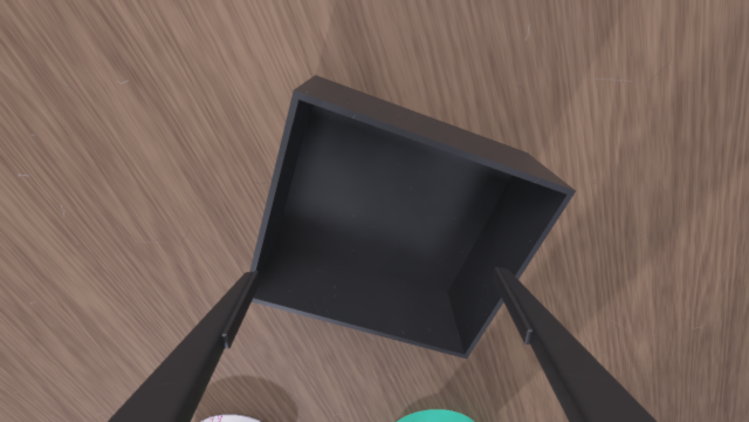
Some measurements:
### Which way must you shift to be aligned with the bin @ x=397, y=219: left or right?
right

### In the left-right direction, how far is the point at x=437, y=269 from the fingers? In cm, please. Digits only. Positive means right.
+4.3

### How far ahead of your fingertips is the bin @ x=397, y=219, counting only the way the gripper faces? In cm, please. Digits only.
9.0

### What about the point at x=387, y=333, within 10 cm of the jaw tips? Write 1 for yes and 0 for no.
1

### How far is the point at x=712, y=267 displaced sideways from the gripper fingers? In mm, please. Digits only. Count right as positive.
+234

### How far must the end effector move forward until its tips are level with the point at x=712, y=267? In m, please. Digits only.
0.092

